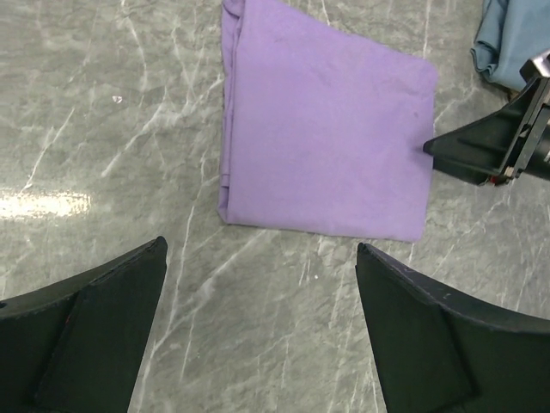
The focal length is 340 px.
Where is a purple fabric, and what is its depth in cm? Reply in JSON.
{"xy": [329, 116], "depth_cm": 36.1}
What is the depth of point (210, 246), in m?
0.31
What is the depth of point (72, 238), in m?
0.26
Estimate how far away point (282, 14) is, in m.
0.33
